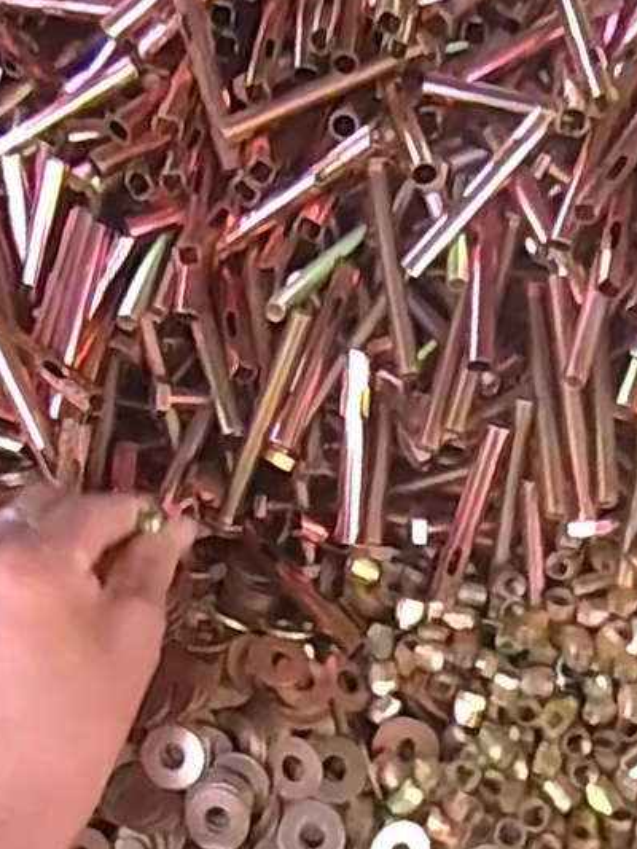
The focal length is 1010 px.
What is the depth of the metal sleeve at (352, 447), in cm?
42.8
